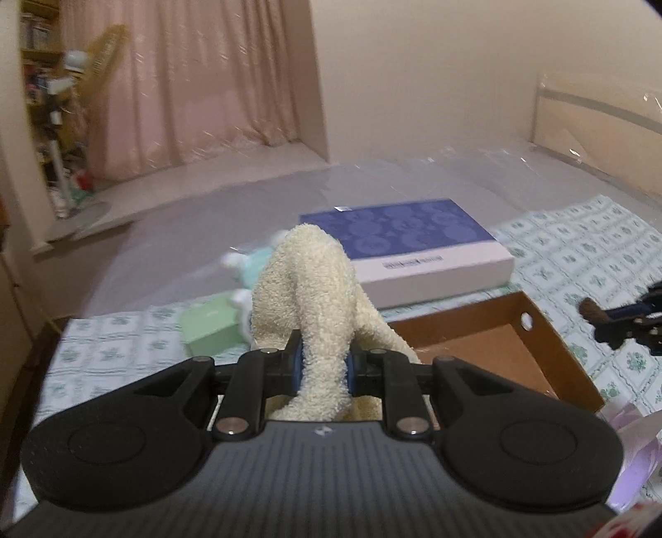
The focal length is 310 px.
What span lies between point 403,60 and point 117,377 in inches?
54.30

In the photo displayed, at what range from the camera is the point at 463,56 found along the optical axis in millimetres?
1074

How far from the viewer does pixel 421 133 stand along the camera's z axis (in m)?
1.23

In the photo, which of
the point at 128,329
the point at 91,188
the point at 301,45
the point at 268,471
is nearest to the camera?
the point at 268,471

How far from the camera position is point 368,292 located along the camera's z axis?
45.5 cm

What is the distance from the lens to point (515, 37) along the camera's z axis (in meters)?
1.04

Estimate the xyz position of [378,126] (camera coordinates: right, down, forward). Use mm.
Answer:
(230, -557, 1176)

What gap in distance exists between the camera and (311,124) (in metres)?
1.37

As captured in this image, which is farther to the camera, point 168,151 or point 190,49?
point 168,151

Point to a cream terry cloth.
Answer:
(314, 290)

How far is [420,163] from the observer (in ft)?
3.56

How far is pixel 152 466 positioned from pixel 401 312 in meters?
0.45

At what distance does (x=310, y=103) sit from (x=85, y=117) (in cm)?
143.1

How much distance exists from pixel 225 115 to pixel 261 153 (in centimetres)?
39.0

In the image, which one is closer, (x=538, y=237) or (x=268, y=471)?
(x=268, y=471)

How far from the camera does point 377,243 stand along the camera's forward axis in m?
0.54

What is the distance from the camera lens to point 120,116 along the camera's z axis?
1451 millimetres

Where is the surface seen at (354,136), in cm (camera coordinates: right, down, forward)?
(13.0, -51.0, 117.9)

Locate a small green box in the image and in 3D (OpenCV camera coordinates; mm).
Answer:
(210,331), at (-160, 99, 415)
